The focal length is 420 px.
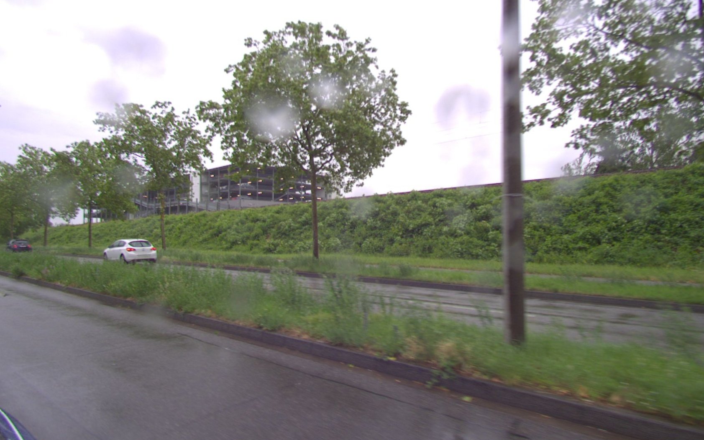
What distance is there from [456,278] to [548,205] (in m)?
16.7

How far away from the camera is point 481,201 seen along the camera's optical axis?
101 ft

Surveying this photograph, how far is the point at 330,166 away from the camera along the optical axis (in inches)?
839

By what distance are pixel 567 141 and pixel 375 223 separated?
75.6 ft

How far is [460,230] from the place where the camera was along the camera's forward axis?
92.6ft

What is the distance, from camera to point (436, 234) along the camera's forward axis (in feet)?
98.9

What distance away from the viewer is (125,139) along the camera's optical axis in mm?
27731

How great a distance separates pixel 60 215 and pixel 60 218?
0.56 metres

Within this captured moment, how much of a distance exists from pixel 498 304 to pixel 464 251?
46.3 ft

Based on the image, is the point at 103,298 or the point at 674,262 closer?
the point at 103,298

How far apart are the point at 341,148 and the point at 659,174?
70.0 feet

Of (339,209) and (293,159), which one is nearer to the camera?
(293,159)

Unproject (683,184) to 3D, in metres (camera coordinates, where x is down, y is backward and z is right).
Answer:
(-2.01, -24.47, 19.25)

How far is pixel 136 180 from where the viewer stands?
30455 mm

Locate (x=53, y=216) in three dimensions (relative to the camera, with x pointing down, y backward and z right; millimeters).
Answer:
(-433, -51254, -36900)

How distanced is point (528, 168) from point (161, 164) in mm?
33455

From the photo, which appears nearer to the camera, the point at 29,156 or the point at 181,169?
the point at 181,169

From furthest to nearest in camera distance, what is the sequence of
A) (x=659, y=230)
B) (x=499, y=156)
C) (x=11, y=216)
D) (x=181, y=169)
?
(x=11, y=216) → (x=181, y=169) → (x=659, y=230) → (x=499, y=156)

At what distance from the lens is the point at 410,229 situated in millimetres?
31313

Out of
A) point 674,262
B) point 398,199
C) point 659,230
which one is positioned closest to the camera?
point 674,262

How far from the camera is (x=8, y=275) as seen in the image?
15.8m

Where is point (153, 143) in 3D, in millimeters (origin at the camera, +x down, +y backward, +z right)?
(-5049, -28223, -13427)

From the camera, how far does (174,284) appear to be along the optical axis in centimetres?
787
